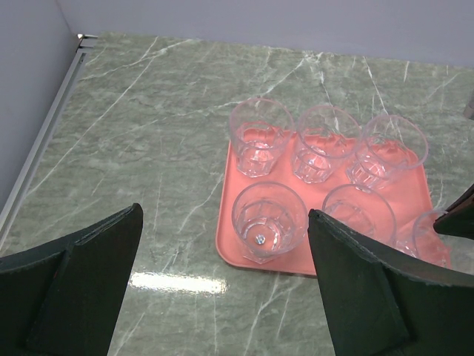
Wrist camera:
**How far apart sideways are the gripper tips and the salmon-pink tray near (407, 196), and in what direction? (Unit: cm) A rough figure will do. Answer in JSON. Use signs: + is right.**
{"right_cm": 26}

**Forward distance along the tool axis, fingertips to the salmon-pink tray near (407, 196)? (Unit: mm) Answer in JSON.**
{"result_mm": 181}

